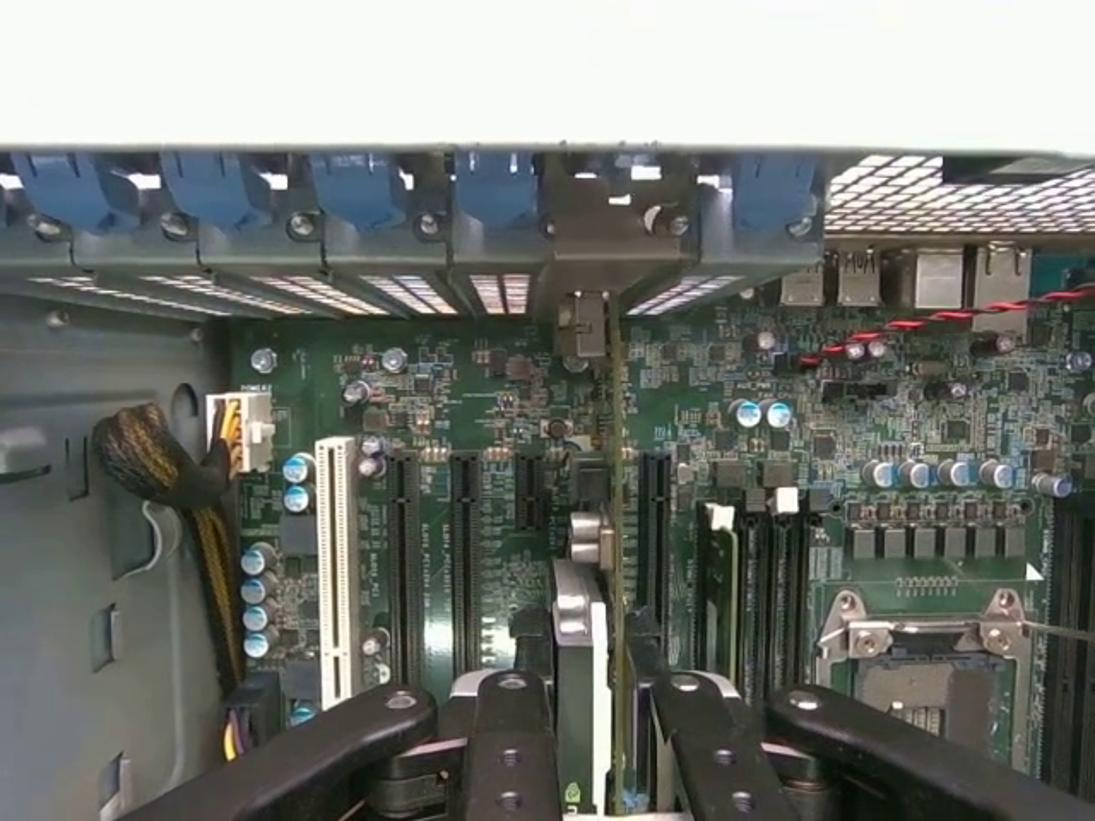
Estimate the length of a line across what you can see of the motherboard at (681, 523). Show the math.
Actual size ~ 27.5 cm
Edges: (240, 507), (1056, 537)
Size in pixels = sqrt((1056 - 240)**2 + (537 - 507)**2) = 817 px
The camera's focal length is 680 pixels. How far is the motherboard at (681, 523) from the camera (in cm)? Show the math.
Distance from the camera = focal length * actual size / size in pixels = 680 * 27.5 / 817 = 22.9 cm
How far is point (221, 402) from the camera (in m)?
0.194
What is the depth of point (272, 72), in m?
0.067
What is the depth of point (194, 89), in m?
0.066
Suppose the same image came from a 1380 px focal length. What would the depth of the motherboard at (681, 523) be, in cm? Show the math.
Distance from the camera = focal length * actual size / size in pixels = 1380 * 27.5 / 817 = 46.5 cm
